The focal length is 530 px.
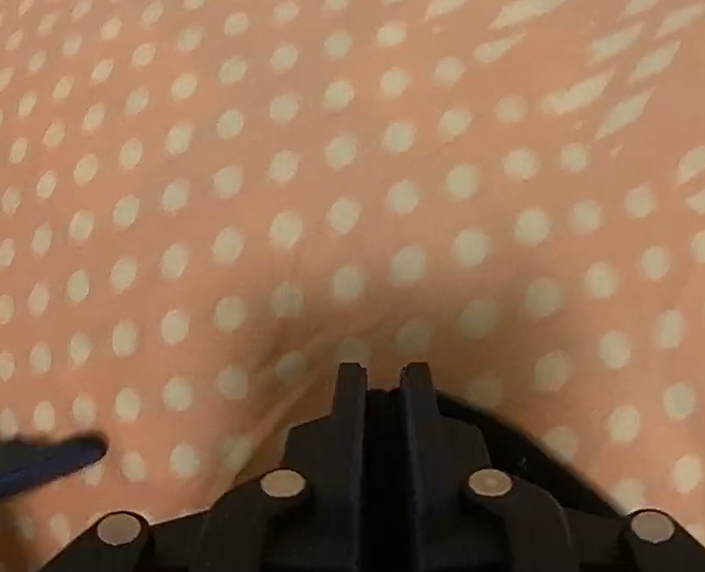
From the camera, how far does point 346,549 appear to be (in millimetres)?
67

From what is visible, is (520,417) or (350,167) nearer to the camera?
(520,417)

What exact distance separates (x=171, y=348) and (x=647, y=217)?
15.6cm

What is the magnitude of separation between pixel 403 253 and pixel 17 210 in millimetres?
150

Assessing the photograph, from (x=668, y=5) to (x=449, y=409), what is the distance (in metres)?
0.175

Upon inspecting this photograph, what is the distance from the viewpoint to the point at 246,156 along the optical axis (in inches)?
6.79

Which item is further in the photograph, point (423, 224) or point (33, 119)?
point (33, 119)

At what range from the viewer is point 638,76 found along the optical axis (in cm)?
15.9

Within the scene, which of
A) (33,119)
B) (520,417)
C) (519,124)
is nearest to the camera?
(520,417)

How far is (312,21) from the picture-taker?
0.180 meters

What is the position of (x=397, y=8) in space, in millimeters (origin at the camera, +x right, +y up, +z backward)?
(16, 102, -177)

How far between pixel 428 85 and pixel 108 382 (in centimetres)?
14.8

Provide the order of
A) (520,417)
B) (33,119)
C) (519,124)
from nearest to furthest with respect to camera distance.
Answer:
(520,417) < (519,124) < (33,119)

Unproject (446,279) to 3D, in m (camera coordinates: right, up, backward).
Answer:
(0.027, 0.002, -0.155)

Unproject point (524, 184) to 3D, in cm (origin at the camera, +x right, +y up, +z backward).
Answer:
(5.3, 3.1, -15.7)

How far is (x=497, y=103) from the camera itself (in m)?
0.165

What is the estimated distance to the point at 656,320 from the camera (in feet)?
0.452

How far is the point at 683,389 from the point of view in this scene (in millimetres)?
131

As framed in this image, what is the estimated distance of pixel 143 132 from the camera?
17.8 centimetres

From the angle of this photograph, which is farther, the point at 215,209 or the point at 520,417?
the point at 215,209

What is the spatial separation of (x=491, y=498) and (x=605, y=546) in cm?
2.0

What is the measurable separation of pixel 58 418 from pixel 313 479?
0.130m

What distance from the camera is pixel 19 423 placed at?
6.52 inches
